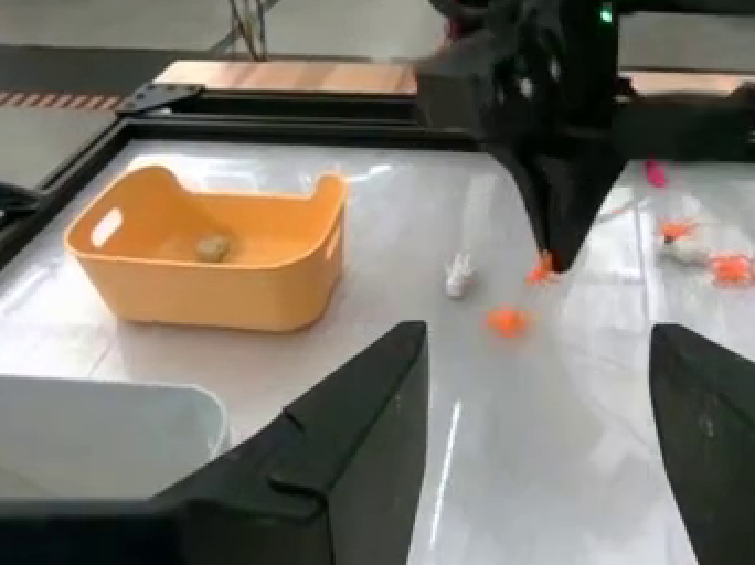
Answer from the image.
How far apart are the jaw tips and the orange-yellow plastic tray near x=133, y=235 in centimeters? Approximately 42.4 centimeters
